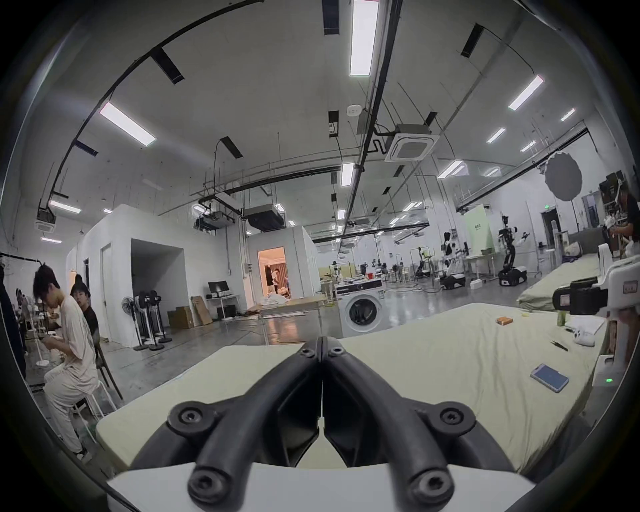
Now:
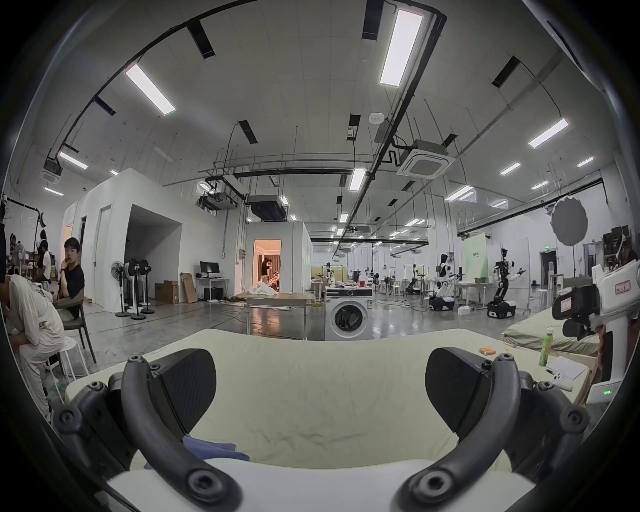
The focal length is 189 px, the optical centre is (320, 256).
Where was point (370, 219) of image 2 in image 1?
[368, 211]
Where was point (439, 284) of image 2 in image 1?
[447, 262]
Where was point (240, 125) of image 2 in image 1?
[223, 142]
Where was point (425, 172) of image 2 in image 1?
[412, 154]
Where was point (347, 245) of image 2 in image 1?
[350, 240]
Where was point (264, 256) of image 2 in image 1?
[270, 266]
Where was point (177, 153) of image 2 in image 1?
[166, 181]
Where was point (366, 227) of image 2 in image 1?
[365, 219]
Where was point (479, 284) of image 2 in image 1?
[487, 255]
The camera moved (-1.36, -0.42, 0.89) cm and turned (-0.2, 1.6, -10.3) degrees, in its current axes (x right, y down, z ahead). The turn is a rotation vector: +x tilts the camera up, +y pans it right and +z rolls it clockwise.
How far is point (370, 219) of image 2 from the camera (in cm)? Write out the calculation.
Match in image 1: (368, 211)
Lens distortion: small
Corrected for the turn = (368, 211) rotated by (0.2, -1.6, 10.3) degrees = (370, 219)
Disparity in x = 370 - 370 = 0 px, too small to triangulate
Depth ≈ 953.8 cm
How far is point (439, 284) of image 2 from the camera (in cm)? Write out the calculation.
Match in image 1: (447, 262)
Lens distortion: too large to triangulate
Depth ≈ 465.0 cm
